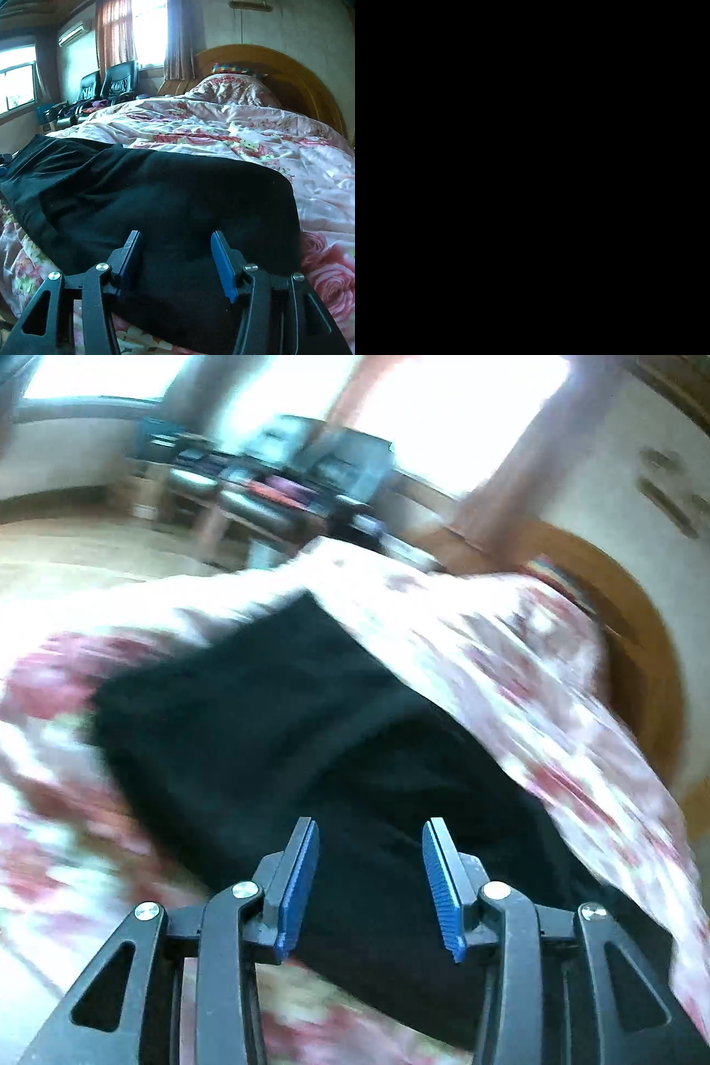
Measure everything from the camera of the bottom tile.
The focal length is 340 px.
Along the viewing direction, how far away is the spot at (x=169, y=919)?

6.2 cm

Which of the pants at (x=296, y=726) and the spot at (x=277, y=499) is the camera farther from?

The spot at (x=277, y=499)

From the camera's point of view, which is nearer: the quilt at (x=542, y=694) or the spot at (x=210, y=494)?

The quilt at (x=542, y=694)

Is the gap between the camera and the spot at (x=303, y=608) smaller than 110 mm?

No

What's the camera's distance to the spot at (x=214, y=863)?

13.0 cm

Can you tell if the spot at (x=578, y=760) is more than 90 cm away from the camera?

No

